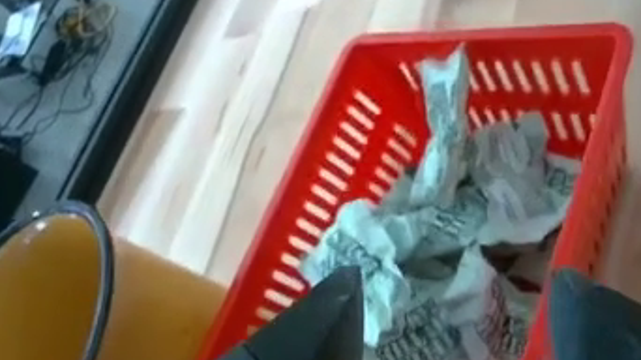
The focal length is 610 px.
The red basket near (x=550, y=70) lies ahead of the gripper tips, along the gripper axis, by 105 millimetres.
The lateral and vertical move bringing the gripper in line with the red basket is 38 millimetres to the right and 23 millimetres up.
